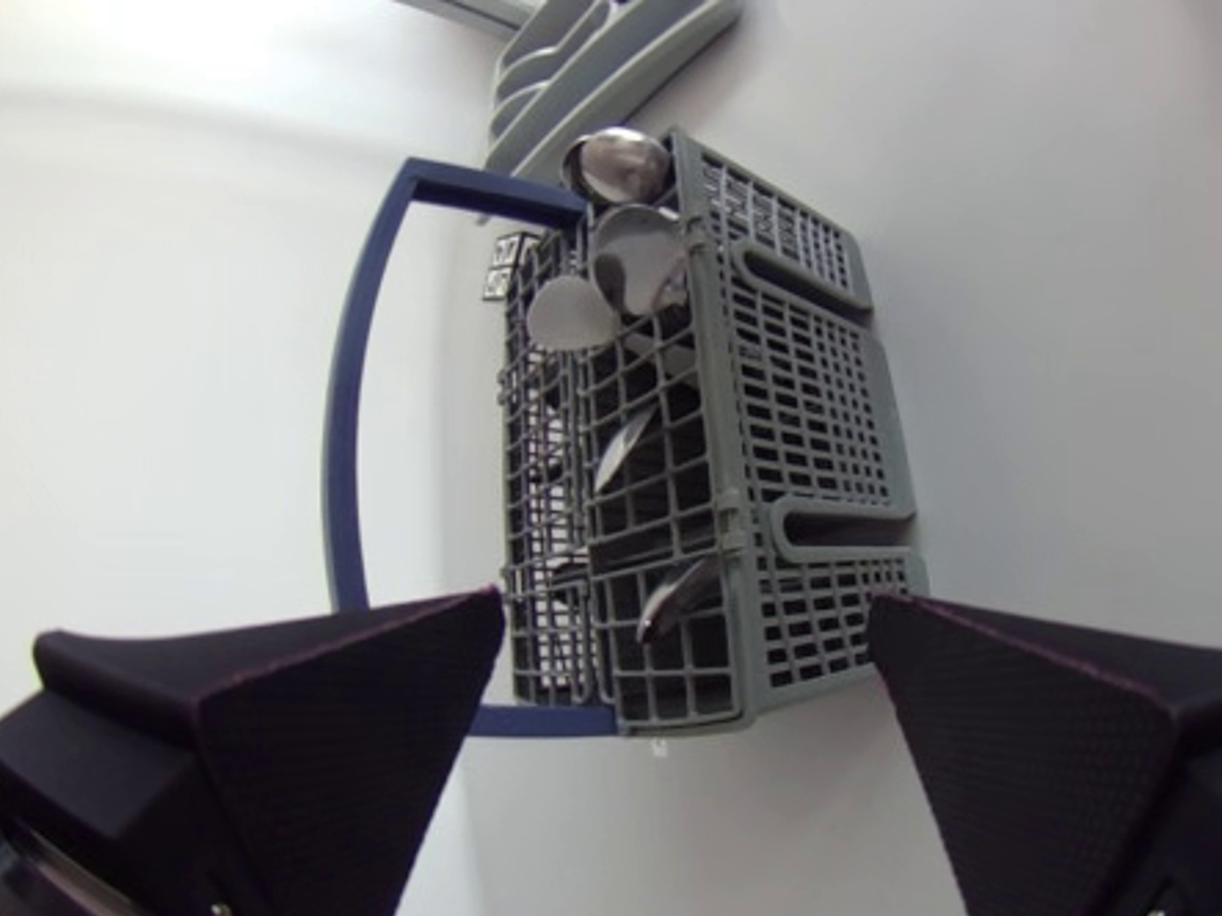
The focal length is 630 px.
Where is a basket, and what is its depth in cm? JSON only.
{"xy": [759, 481], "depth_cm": 19.4}
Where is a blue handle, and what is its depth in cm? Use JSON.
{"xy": [442, 183], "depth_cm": 21.8}
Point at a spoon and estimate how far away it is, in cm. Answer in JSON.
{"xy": [619, 164], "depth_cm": 21.5}
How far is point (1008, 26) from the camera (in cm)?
23.0
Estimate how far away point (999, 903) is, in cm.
6.0
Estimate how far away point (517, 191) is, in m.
0.241
